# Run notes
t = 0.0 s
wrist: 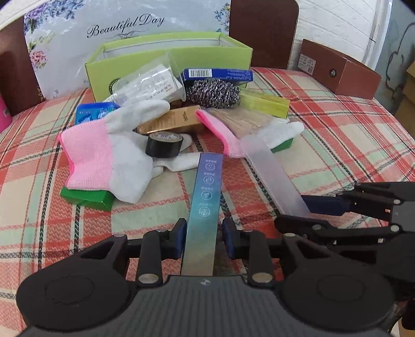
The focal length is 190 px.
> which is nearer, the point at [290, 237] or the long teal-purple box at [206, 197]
The point at [290, 237].
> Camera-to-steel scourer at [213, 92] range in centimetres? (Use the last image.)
That's 24.0 centimetres.
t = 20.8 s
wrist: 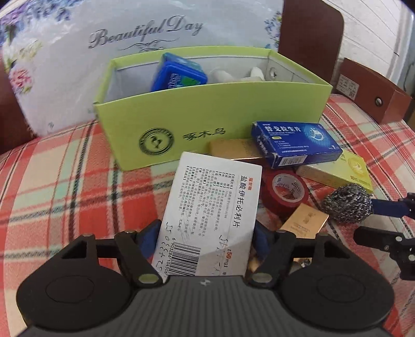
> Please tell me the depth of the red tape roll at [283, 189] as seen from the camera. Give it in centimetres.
It's 20.1 centimetres away.
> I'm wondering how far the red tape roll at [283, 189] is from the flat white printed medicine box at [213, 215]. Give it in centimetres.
About 10.7 centimetres apart.
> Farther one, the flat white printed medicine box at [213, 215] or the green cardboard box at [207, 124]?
The green cardboard box, I'd say.
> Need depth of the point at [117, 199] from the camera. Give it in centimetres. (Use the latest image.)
That's 18.0 centimetres.
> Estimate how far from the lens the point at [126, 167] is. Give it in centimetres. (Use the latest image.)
19.7 centimetres or so.
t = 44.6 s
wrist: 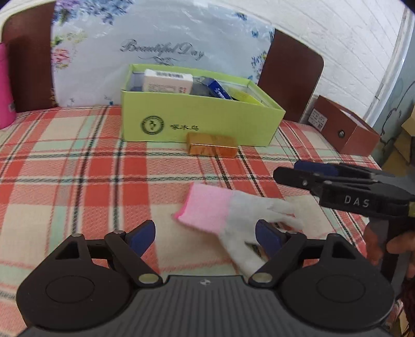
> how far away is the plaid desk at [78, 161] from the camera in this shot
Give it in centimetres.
Its depth is about 23.6 centimetres.
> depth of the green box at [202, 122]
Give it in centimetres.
That's 30.0 centimetres.
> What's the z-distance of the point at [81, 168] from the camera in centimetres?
Estimated at 23.0 centimetres.
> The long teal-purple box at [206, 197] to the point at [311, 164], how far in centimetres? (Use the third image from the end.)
Estimated: 17.9 centimetres.
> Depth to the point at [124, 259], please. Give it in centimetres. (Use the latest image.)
Looks like 7.0 centimetres.
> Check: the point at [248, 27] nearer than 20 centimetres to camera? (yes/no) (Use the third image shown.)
No.
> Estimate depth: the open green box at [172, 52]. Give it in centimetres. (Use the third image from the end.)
The depth is 25.0 centimetres.
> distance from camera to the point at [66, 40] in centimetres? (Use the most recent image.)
Approximately 23.4 centimetres.
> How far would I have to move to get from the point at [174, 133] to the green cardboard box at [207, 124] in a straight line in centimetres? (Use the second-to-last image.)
roughly 3.5 centimetres
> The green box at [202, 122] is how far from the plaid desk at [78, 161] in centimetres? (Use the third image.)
I get 20.1 centimetres.
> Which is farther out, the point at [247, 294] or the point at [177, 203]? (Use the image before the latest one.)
The point at [177, 203] is the farther one.
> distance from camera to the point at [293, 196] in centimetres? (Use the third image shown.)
30.2 centimetres, roughly.
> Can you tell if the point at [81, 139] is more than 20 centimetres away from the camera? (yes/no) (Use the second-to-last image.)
Yes.
